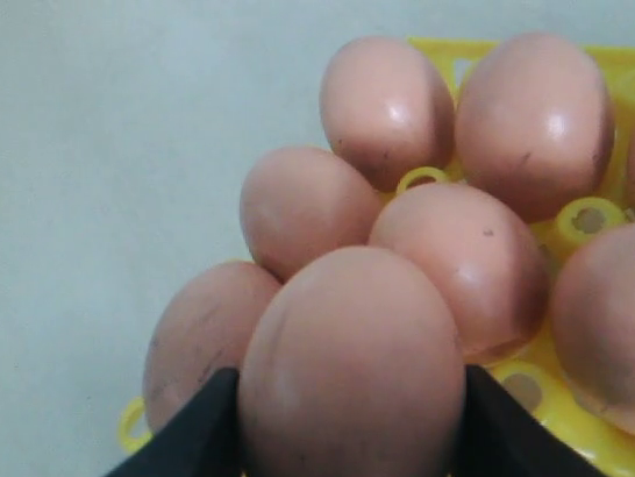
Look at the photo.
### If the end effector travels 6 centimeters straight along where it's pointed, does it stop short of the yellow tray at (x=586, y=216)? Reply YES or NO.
NO

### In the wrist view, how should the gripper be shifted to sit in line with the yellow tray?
right by 6.1 centimeters, up by 3.0 centimeters

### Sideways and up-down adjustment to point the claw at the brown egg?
right by 0.0 centimeters, up by 1.8 centimeters

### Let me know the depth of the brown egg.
roughly 9.2 centimeters

